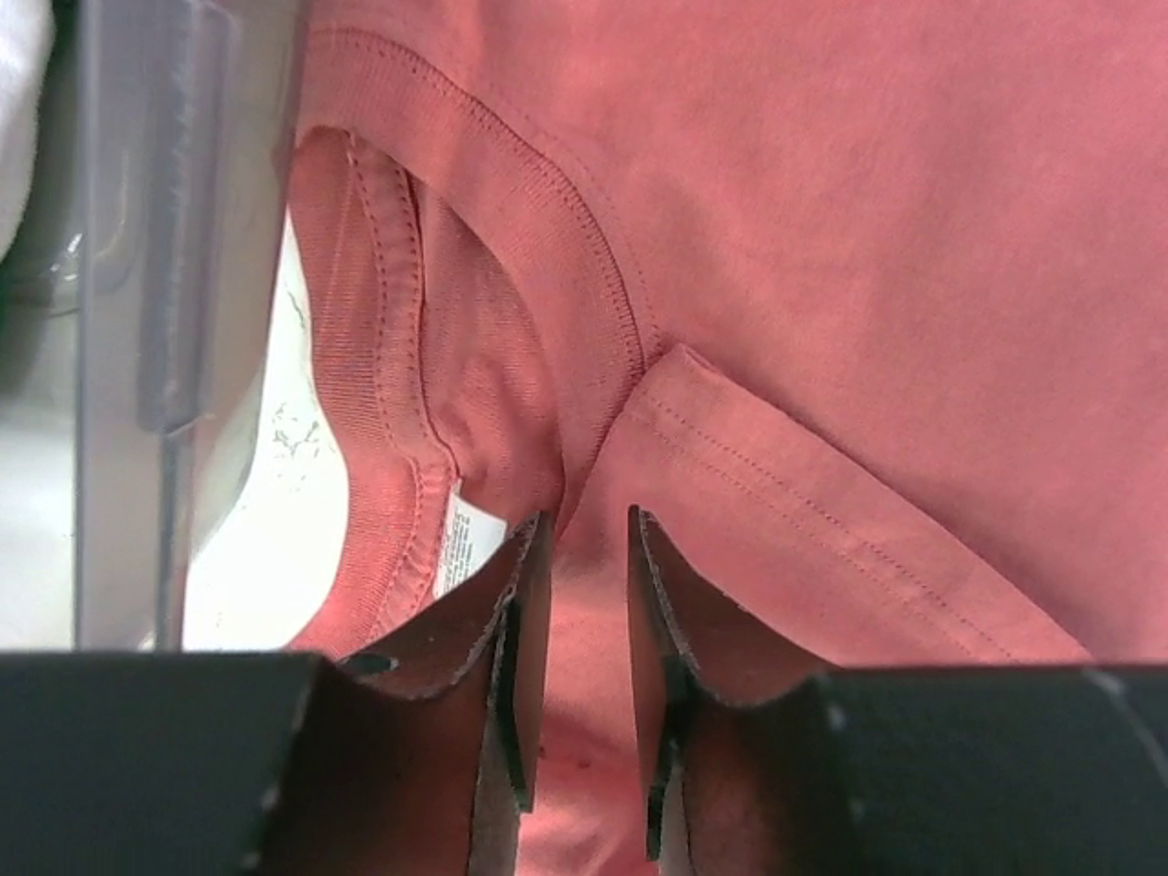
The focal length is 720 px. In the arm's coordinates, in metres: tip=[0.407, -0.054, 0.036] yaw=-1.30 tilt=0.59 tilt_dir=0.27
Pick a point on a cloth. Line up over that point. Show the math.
Cloth: pixel (796, 278)
Going straight down, the gripper lands at: (587, 496)
Offset right in the picture ≈ 0.046 m
Offset up in the picture ≈ 0.050 m
Picture right, in the arm's axes = (cos(yaw), sin(yaw)) = (cos(-1.30), sin(-1.30)) = (0.267, -0.964)
Picture up, in the arm's axes = (-sin(yaw), cos(yaw)) = (0.964, 0.267)
Move = offset right * picture right + offset up * picture up = 0.046 * (0.267, -0.964) + 0.050 * (0.964, 0.267) = (0.060, -0.031) m
Target = tip + move = (0.407, -0.054) + (0.060, -0.031) = (0.467, -0.085) m
Distance to move = sqrt(0.060^2 + (-0.031)^2) = 0.068 m
Lined up before moving (within 0.02 m)? 0.068 >= 0.02, so no
